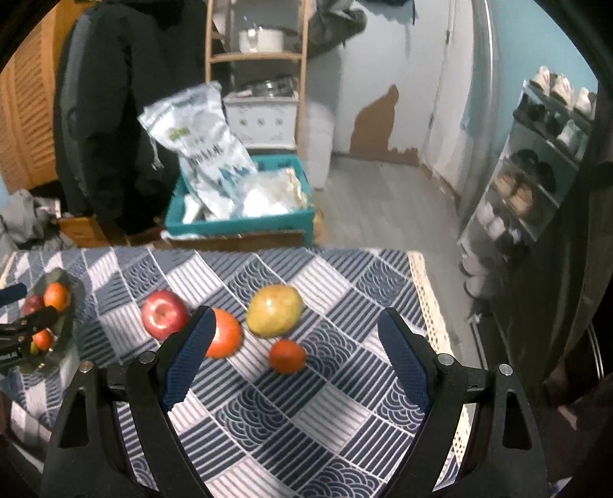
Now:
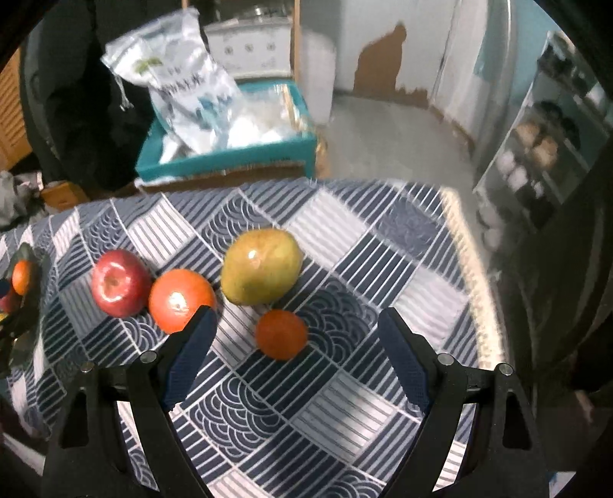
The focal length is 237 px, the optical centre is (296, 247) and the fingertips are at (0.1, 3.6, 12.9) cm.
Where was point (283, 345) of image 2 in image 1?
[288, 364]
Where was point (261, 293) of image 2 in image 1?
[274, 327]
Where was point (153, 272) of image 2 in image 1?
[188, 310]
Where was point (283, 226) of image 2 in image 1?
[289, 283]
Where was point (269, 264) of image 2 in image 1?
[280, 308]
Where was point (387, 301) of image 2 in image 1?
[363, 336]
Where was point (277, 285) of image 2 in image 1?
[285, 323]
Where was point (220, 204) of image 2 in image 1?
[243, 264]
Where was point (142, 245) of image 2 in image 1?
[179, 289]
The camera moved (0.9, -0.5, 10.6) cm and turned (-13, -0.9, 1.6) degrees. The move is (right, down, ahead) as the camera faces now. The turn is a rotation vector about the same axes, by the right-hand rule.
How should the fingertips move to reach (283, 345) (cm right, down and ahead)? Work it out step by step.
Match in image 1: (288, 364)
Lens distortion: too large to triangulate
Estimated depth ≈ 18.6 cm
Right of the camera ≈ -1.1 cm
Down from the camera ≈ 8.2 cm
Offset = (right, down, depth) - fingertips = (-1.1, 8.2, 18.6) - (0.1, 3.6, 12.9) = (-1.2, 4.6, 5.7) cm
Between the fingers? no
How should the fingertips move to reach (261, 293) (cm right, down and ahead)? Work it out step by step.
Match in image 1: (274, 327)
Lens distortion: too large to triangulate
Estimated depth ≈ 19.8 cm
Right of the camera = (x - centre x) × depth / focal length = (261 - 296) × 19.8 / 237 = -2.9 cm
Down from the camera = (y - centre y) × depth / focal length = (293 - 247) × 19.8 / 237 = 3.8 cm
Offset = (right, down, depth) - fingertips = (-2.9, 3.8, 19.8) - (0.1, 3.6, 12.9) = (-3.0, 0.2, 6.9) cm
Between the fingers? no
